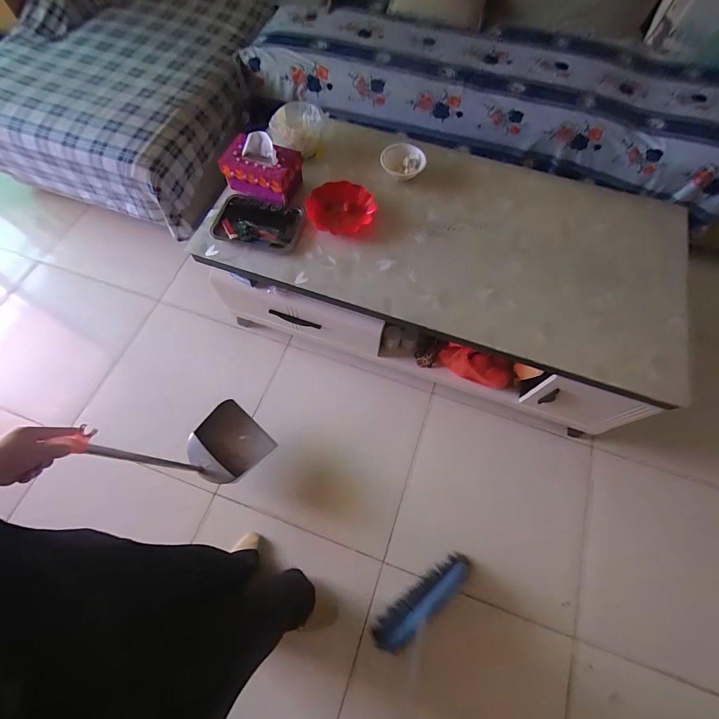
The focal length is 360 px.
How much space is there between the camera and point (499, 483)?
1339 mm

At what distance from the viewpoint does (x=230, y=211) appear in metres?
1.05

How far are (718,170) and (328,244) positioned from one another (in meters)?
1.55

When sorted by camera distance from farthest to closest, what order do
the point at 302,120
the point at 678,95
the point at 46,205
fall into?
the point at 46,205 > the point at 678,95 > the point at 302,120

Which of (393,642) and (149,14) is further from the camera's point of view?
(149,14)

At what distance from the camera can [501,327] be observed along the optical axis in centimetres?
95.4

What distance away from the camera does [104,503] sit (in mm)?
1114

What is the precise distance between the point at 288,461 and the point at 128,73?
1448 millimetres

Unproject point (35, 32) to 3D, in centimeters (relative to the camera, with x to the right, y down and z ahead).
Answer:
(-118.6, -119.8, 132.1)

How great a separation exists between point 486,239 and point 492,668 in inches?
49.73

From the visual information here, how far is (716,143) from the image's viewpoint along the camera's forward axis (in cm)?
134.6

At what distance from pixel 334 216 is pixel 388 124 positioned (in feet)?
2.32

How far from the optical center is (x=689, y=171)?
4.641 ft

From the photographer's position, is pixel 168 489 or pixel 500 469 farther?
pixel 500 469

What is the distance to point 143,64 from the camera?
124.7cm

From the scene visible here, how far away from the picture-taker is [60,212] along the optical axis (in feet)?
6.24

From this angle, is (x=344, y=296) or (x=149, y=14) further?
(x=149, y=14)

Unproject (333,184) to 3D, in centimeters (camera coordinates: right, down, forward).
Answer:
(-7.9, -52.4, 108.3)

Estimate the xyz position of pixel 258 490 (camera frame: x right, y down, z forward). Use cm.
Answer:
(-35.3, 45.6, 126.0)

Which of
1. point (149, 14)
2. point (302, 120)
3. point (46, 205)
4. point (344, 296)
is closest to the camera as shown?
point (344, 296)

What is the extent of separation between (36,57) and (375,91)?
3.934ft

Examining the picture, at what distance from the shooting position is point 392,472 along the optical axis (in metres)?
1.26

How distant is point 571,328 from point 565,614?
0.91m
